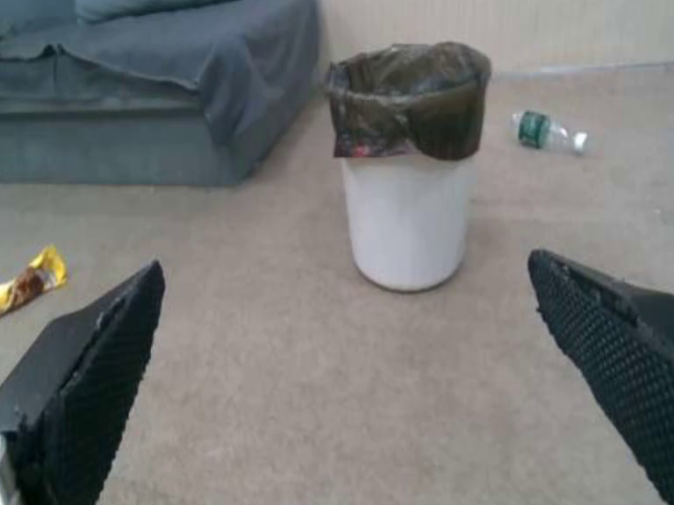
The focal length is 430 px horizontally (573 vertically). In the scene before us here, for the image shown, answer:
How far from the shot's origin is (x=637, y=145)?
1.040 metres

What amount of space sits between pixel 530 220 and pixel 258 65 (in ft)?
2.281

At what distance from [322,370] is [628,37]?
1.480m

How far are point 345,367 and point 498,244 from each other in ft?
1.177

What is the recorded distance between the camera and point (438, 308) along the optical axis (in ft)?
2.199

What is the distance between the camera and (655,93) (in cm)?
129.9

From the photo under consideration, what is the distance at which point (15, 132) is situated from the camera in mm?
1233

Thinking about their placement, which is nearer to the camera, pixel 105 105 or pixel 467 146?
pixel 467 146

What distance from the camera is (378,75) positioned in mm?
800

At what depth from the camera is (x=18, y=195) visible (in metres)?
1.243

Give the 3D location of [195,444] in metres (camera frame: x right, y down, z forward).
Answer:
(-0.176, 0.177, 0.514)

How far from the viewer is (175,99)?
1.005m

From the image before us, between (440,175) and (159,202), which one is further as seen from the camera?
(159,202)

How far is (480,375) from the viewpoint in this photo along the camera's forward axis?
22.10 inches

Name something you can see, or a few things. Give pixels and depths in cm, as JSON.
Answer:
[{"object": "yellow wrapper", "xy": [14, 285], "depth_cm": 77.4}, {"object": "green-labelled bottle", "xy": [548, 132], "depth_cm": 107.1}]

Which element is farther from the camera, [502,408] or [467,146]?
[467,146]

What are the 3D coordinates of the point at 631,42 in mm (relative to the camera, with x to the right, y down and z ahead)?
(974, -525, 1486)

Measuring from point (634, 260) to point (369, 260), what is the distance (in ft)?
1.361
